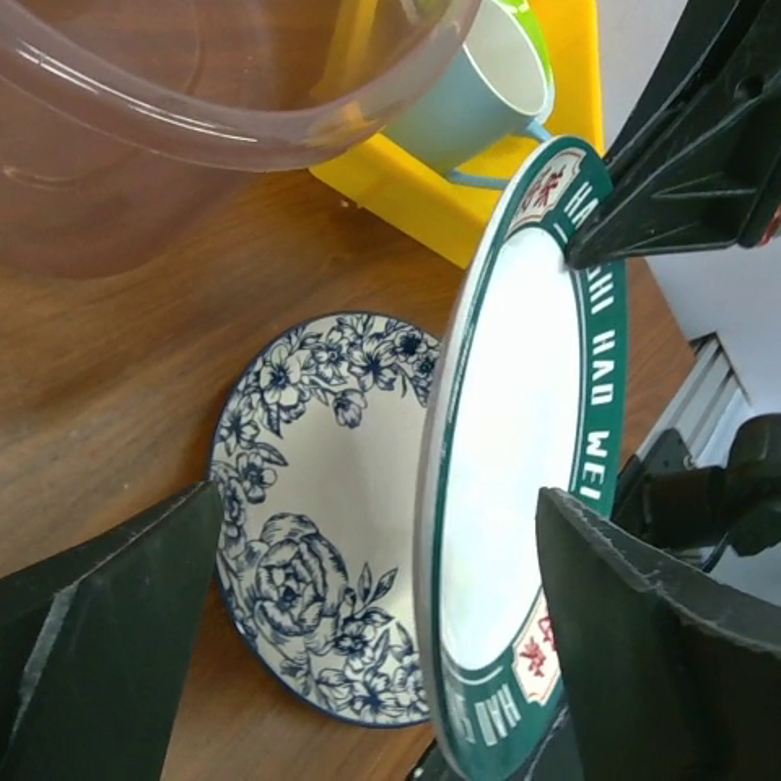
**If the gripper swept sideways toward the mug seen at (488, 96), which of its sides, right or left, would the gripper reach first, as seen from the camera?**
Left.

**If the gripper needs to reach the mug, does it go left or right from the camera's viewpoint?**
Right.

